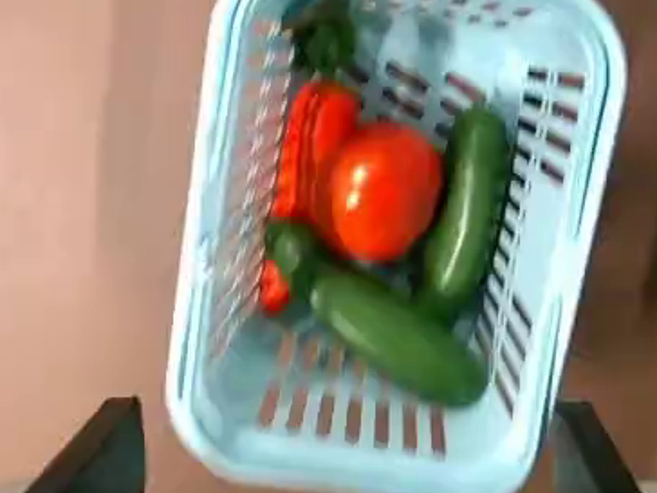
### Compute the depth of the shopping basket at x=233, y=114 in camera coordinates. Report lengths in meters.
~0.345 m

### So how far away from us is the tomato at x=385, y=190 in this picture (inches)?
~16.7 in

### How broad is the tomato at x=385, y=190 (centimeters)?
~7.2 cm

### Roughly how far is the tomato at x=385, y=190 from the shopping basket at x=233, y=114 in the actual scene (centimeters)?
~11.5 cm

